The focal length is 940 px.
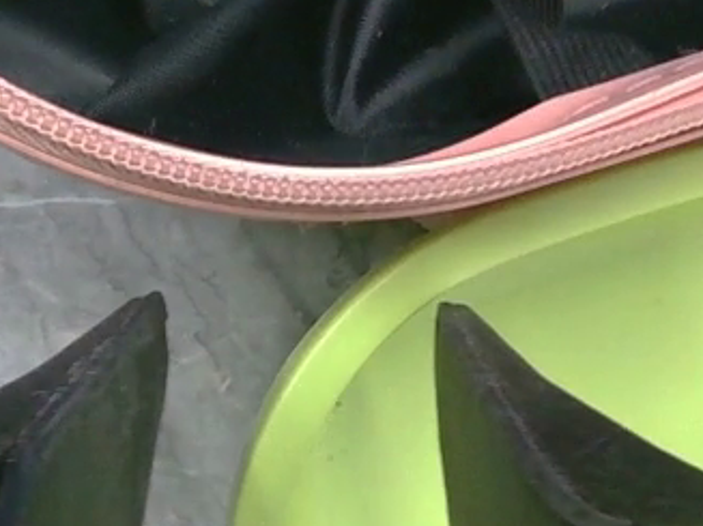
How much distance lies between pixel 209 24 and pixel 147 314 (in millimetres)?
62

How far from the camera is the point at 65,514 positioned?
9.3cm

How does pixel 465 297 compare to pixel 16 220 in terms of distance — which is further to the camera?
pixel 465 297

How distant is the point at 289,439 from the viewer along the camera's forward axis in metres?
0.157

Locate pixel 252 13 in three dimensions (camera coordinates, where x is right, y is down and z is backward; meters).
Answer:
(-0.019, -0.049, -0.179)

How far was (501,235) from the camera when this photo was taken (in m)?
0.160

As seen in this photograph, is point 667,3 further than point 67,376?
Yes

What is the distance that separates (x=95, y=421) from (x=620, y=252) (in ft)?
0.602

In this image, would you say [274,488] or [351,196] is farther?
[274,488]

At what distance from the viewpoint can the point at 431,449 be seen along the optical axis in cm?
23.2

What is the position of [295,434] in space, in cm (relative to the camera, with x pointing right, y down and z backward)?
(-0.9, 2.8, -15.7)

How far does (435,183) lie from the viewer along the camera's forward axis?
0.125m

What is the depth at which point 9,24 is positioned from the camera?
14.1cm

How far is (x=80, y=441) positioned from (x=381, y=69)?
0.109 metres

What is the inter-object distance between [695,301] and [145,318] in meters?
0.179

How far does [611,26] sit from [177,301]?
0.118 meters

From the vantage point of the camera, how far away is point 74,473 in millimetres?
97

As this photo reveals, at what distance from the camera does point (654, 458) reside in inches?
3.43

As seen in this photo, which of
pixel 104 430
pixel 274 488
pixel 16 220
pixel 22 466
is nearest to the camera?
pixel 22 466

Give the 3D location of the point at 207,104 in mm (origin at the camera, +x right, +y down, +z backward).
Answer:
(-25, -27, -157)

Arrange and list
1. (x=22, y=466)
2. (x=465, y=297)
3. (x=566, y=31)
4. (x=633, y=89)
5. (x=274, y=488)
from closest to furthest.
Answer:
(x=22, y=466) < (x=633, y=89) < (x=274, y=488) < (x=566, y=31) < (x=465, y=297)

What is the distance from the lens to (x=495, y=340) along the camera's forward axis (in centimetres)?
12.6

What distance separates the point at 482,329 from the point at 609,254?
135 mm
